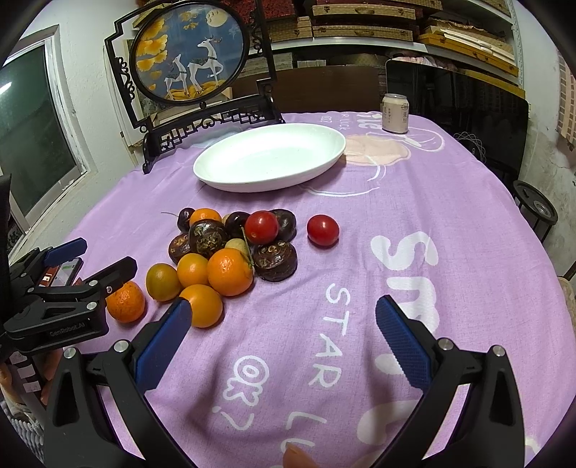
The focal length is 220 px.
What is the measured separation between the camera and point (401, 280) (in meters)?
0.172

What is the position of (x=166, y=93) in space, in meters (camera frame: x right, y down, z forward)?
(-0.303, -0.363, 0.420)

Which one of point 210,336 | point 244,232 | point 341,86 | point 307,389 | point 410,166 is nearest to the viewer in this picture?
point 307,389

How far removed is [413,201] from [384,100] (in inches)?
12.37

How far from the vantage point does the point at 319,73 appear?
0.933 metres

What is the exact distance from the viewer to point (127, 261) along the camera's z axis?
0.462 ft

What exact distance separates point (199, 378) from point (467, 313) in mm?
222

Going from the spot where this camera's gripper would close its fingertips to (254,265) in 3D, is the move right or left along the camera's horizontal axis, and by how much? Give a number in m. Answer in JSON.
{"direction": "left", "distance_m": 0.029}

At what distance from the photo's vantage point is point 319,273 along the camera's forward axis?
0.193 m

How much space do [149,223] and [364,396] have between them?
1.135 ft

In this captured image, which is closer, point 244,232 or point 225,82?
point 244,232

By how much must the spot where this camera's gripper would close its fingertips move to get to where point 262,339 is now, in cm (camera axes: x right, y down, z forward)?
(-1.8, 4.3, 2.7)

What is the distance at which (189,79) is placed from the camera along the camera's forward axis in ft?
1.366

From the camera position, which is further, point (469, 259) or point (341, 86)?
point (341, 86)

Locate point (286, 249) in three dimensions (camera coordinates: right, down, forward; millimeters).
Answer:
(0, 13, 195)

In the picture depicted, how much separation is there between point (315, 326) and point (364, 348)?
0.041 meters

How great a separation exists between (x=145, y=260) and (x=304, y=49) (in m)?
1.280

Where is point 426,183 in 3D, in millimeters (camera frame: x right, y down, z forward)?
(202, -74, 267)

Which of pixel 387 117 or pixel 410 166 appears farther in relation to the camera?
pixel 387 117

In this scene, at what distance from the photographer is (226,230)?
0.709 ft

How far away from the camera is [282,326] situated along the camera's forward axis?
162mm

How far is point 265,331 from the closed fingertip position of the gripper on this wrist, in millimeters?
52

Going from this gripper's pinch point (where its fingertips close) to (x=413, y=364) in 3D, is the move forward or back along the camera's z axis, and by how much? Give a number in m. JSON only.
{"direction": "back", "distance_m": 0.064}

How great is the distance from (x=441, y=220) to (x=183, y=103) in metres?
0.598

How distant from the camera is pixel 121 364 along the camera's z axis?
2.01 inches

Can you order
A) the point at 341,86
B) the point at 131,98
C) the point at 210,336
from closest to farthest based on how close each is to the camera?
the point at 210,336, the point at 131,98, the point at 341,86

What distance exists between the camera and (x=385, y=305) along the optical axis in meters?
0.097
